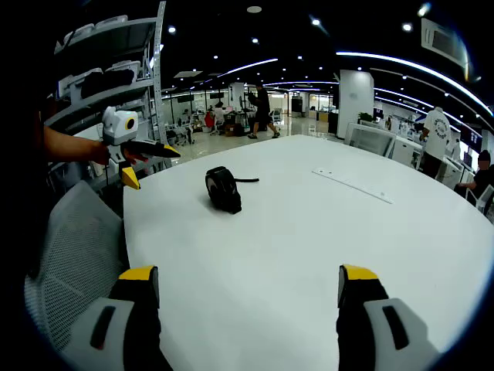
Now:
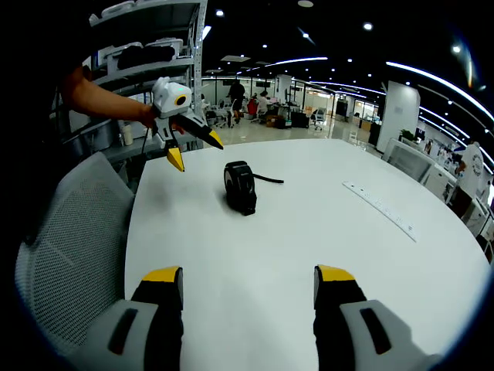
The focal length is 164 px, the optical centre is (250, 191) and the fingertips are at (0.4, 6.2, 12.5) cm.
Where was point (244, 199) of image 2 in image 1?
[230, 199]
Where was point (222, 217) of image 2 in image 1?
[213, 219]
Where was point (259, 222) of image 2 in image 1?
[247, 219]
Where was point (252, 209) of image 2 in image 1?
[239, 207]
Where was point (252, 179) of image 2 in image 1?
[233, 180]
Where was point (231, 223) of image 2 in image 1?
[223, 223]
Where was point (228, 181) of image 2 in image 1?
[212, 186]
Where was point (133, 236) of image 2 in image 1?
[133, 257]
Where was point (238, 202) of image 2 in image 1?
[225, 202]
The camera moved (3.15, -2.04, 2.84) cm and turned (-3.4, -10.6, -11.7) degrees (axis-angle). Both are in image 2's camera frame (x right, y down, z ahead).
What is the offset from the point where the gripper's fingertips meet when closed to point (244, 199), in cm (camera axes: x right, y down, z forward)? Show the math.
Same point in image 1: (230, 199)
Lens distortion: small
With the camera's turn undone = (230, 199) rotated by (3.4, 10.6, 11.7) degrees = (260, 188)
Parallax in x = 260 - 244 = 16 px
Pixels from centre = 260 - 250 = 10 px
Depth = (focal length * move right - pixels from centre * move ahead) / parallax = (164 * 3.15 - 10 * 2.84) / 16 = (516.6 - 28.4) / 16 = 488.2 / 16 = 30.5 cm
Right of the camera = (x - centre x) * depth / focal length = (244 - 250) * 30.5 / 164 = -1.1 cm
Down from the camera = (y - centre y) * depth / focal length = (199 - 191) * 30.5 / 164 = 1.5 cm
From the fingertips = (right, down, depth) - fingertips = (-1.1, 1.5, 30.5) - (0.4, 6.2, 12.5) = (-1.5, -4.7, 18.0) cm
Would closing now pinch that exact spot? no
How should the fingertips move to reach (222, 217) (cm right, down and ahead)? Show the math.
Same point in image 1: (213, 219)
Lens distortion: small
With the camera's turn undone = (213, 219) rotated by (3.4, 10.6, 11.7) degrees = (240, 204)
Parallax in x = 240 - 222 = 18 px
Pixels from centre = 240 - 250 = -10 px
Depth = (focal length * move right - pixels from centre * move ahead) / parallax = (164 * 3.15 - (-10) * 2.84) / 18 = (516.6 - (-28.4)) / 18 = 545 / 18 = 30.3 cm
Right of the camera ≈ -5.2 cm
Down from the camera ≈ 5.0 cm
From the fingertips = (right, down, depth) - fingertips = (-5.2, 5.0, 30.3) - (0.4, 6.2, 12.5) = (-5.6, -1.2, 17.8) cm
Would closing now pinch that exact spot? no
